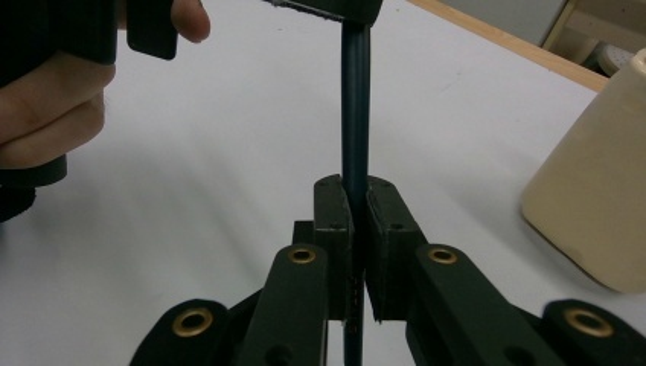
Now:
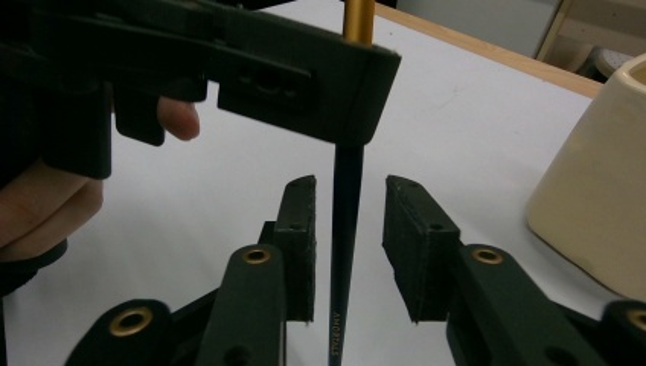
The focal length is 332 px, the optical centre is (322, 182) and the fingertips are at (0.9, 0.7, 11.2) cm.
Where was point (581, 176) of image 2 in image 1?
[581, 166]
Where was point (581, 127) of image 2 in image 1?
[586, 116]
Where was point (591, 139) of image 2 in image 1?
[596, 129]
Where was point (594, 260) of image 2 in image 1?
[584, 250]
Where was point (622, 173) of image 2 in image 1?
[623, 164]
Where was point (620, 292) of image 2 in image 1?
[606, 283]
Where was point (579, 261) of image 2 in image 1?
[569, 251]
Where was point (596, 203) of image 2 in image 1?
[593, 194]
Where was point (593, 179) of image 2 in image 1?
[593, 169]
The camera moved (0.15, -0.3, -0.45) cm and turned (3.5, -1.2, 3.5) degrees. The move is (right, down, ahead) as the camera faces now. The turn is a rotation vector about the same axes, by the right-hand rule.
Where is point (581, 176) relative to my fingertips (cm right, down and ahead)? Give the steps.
Same point in image 1: (581, 166)
Lens distortion: small
Without the rotation = (581, 166) rotated by (-3.5, 1.2, -3.5) degrees = (591, 170)
Disparity in x = 591 - 581 = 10 px
Pixels from centre = 591 - 322 = 269 px
Depth = (focal length · move right - pixels from centre · move ahead) / disparity = (332 · 0.15 - 269 · (-0.45)) / 10 = (49.8 - (-121.05)) / 10 = 170.85 / 10 = 17.1 cm
Right of the camera ≈ 13.5 cm
Down from the camera ≈ -0.3 cm
From the fingertips = (right, down, depth) - fingertips = (13.5, -0.3, 17.1) - (0.9, 0.7, 11.2) = (12.6, -1.0, 5.9) cm
Would the fingertips close on that exact spot? no
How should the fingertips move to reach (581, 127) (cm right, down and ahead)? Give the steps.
Same point in image 1: (586, 116)
Lens distortion: small
Without the rotation = (586, 116) rotated by (-3.5, 1.2, -3.5) degrees = (590, 120)
Disparity in x = 590 - 581 = 9 px, too small to triangulate
Depth by eye ≈ 17.0 cm
Right of the camera ≈ 13.4 cm
Down from the camera ≈ -2.9 cm
From the fingertips = (right, down, depth) - fingertips = (13.4, -2.9, 17.0) - (0.9, 0.7, 11.2) = (12.5, -3.6, 5.8) cm
Would the fingertips close on that exact spot? no
